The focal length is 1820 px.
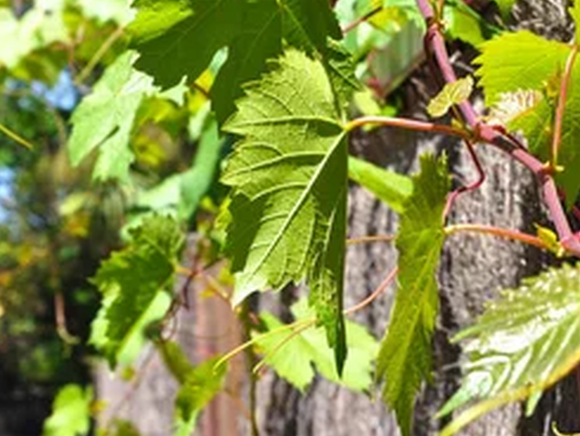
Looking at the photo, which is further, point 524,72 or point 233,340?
point 233,340

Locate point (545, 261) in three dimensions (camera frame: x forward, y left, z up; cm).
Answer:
(202, -28, -5)

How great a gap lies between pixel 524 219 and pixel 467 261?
0.37m

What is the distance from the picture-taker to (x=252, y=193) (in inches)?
50.7

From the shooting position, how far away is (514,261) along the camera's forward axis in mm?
2133

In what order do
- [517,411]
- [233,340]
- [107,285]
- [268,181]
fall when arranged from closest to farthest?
[268,181]
[517,411]
[107,285]
[233,340]

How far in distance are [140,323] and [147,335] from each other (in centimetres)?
24

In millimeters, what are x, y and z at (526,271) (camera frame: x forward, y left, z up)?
(2066, -268, -60)

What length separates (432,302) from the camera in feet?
4.19

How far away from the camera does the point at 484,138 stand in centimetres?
137

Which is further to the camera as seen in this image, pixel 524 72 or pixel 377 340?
pixel 377 340

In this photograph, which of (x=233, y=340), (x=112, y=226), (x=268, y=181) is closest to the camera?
(x=268, y=181)

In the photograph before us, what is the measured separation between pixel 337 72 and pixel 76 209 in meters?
3.96

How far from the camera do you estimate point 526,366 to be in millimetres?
891

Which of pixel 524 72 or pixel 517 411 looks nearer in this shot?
pixel 524 72

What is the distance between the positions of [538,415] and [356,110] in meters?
0.93

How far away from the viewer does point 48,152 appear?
2827 cm

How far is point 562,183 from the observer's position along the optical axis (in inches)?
54.3

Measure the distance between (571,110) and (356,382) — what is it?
4.35 ft

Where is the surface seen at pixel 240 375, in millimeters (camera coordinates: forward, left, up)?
(4592, 125, -395)

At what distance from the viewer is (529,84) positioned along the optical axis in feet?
4.43

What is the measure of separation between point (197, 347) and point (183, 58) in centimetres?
494

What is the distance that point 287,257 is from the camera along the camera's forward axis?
51.3 inches
